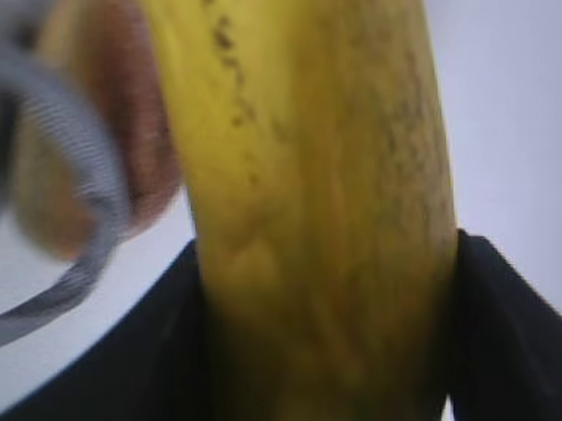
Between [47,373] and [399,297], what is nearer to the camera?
[399,297]

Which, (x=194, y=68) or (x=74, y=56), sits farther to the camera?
(x=74, y=56)

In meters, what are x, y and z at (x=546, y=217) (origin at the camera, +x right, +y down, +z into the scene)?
(0.115, 0.003, 0.307)

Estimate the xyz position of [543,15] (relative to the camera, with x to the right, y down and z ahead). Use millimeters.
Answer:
(110, -82, 289)

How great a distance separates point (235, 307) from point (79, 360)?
0.020 m

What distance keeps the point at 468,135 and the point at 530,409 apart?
242 mm

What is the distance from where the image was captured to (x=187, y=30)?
0.084 m

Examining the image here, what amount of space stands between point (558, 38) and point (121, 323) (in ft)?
0.834

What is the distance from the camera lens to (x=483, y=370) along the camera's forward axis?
9.5 cm

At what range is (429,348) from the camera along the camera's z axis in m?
0.102

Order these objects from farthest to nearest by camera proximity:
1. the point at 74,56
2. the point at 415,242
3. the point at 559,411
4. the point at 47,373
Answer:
the point at 47,373 → the point at 74,56 → the point at 415,242 → the point at 559,411

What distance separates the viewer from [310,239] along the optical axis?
89mm

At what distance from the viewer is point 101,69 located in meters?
0.265

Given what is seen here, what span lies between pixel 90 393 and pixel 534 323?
0.052 metres

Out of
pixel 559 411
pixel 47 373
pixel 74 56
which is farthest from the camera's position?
pixel 47 373

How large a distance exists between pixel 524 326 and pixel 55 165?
0.216 meters

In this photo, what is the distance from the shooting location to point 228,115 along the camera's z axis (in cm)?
8.6

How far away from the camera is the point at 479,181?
1.008 feet

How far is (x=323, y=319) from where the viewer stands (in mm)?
93

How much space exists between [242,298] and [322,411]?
19 millimetres

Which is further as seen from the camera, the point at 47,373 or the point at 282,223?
the point at 47,373

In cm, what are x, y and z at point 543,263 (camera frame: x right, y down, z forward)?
(11.5, 2.3, 31.1)

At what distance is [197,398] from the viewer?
9.9cm
